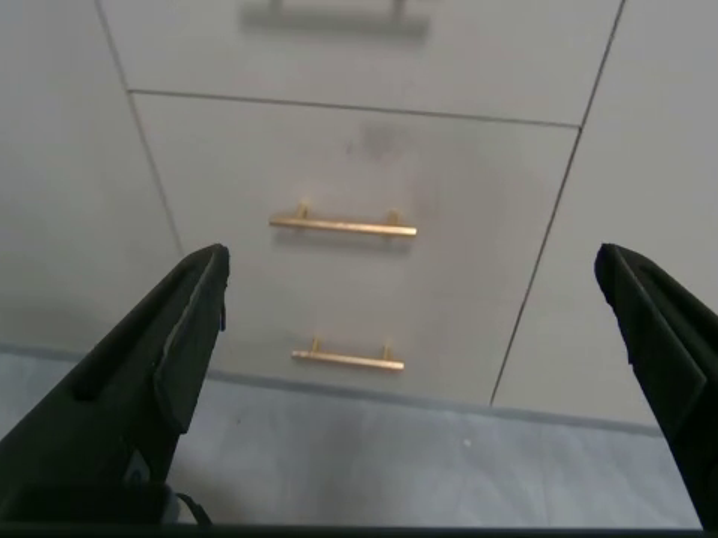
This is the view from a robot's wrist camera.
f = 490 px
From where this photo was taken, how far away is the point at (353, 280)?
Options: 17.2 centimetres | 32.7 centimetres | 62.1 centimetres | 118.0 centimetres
62.1 centimetres
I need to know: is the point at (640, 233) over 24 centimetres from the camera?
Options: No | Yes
Yes
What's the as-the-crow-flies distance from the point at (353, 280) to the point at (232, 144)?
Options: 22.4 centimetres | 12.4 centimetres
22.4 centimetres
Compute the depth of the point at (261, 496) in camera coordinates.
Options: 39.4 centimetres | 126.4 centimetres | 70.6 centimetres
70.6 centimetres
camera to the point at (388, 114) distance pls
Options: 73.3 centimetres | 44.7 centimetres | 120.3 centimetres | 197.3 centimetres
44.7 centimetres
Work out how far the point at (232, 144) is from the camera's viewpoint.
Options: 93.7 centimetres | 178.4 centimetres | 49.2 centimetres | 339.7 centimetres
49.2 centimetres
